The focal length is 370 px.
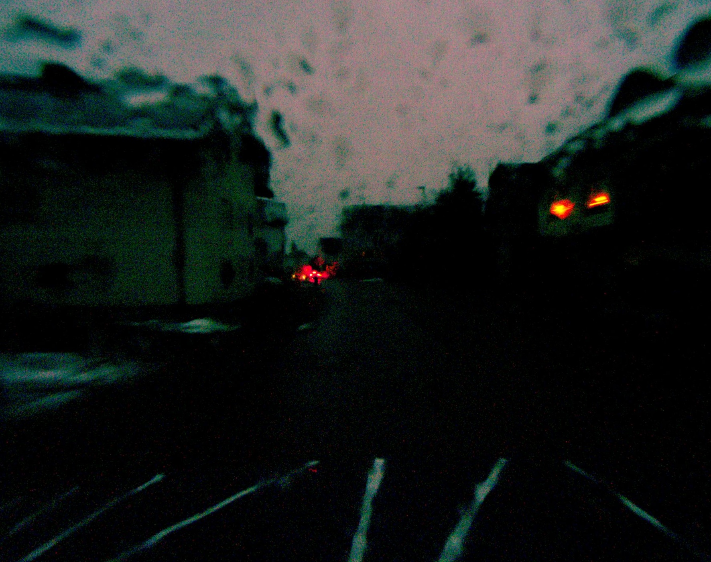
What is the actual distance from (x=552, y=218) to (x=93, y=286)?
63.0 ft

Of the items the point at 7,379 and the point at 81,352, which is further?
the point at 81,352

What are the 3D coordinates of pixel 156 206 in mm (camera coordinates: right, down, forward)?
(-6640, -2519, 12734)

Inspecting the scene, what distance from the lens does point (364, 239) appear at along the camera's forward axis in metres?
69.3

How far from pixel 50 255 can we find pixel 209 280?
4.95m

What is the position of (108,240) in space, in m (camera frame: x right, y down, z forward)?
(-8.12, -1.35, 12.68)

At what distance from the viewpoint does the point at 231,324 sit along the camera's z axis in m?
12.2

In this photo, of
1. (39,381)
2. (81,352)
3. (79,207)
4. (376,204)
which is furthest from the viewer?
(376,204)

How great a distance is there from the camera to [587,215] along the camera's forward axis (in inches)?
555

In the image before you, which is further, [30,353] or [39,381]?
[30,353]

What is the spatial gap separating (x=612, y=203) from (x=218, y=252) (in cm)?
1467

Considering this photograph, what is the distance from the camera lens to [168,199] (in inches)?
502

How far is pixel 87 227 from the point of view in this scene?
12635 millimetres

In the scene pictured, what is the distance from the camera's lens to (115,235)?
12702mm

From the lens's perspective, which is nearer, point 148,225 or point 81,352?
point 81,352

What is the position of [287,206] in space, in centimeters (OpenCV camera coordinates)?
(-674, -756, 3726)

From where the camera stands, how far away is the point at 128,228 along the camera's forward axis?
1271cm

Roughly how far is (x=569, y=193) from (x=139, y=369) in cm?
1757

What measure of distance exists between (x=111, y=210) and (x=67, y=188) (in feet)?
4.78

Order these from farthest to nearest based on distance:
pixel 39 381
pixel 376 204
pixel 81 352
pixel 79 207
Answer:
pixel 376 204 → pixel 79 207 → pixel 81 352 → pixel 39 381

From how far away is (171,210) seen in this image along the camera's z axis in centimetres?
1280

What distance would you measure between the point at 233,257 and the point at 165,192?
4.30 meters

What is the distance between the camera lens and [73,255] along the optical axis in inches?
499
